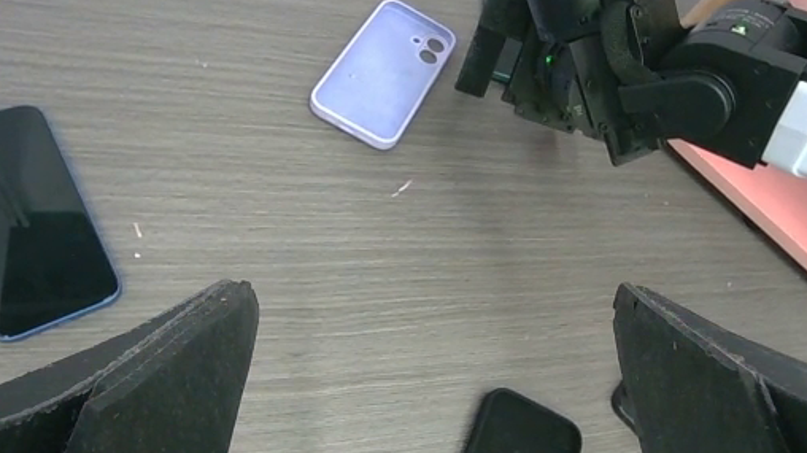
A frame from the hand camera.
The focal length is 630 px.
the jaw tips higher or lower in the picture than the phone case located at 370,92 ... lower
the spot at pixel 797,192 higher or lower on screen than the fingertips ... higher
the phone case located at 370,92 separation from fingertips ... 385 mm
